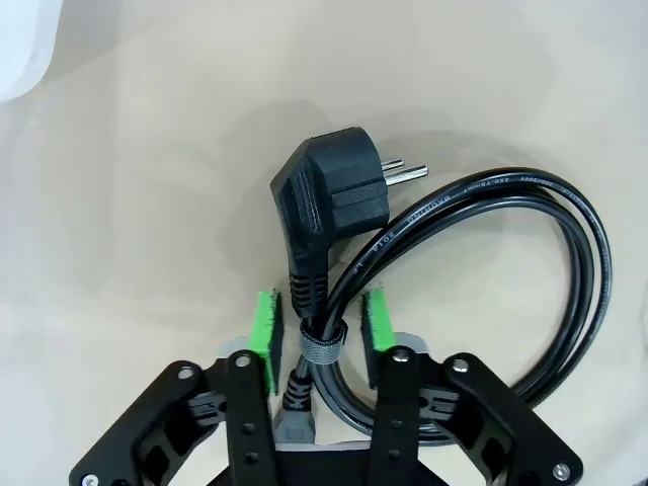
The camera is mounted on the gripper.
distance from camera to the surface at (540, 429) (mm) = 76
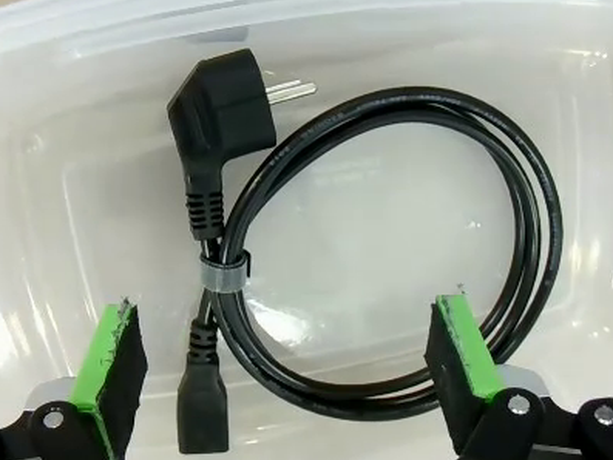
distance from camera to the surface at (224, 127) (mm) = 183
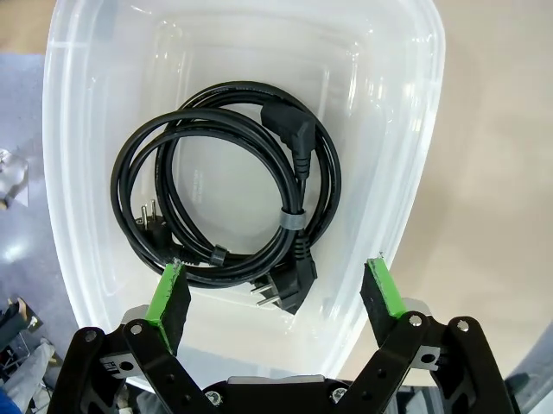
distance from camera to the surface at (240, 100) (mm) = 217
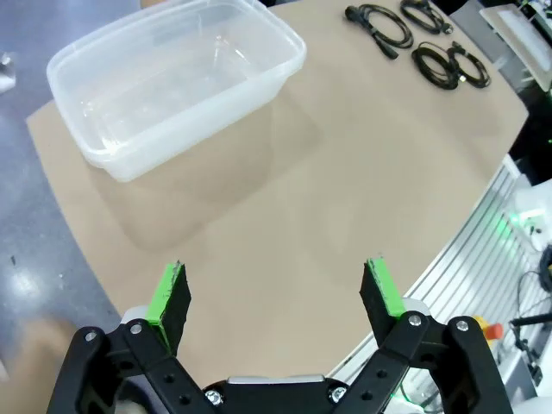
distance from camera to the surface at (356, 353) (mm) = 550
